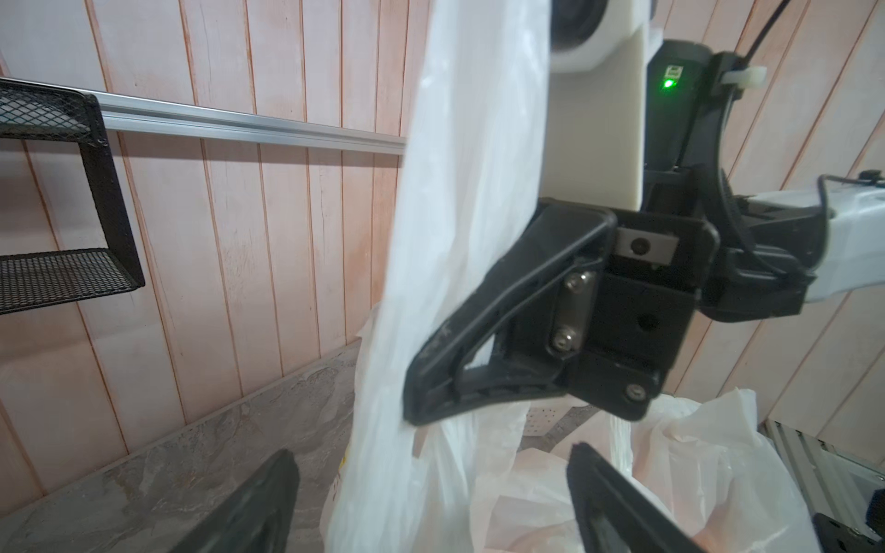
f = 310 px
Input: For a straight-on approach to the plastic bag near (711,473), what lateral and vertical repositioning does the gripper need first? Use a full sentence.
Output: Lining up the fingers on the plastic bag near (711,473) means moving them 298 millimeters to the right and 232 millimeters down.
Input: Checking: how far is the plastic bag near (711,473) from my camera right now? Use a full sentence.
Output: The plastic bag near (711,473) lies at roughly 331 millimeters from the camera.
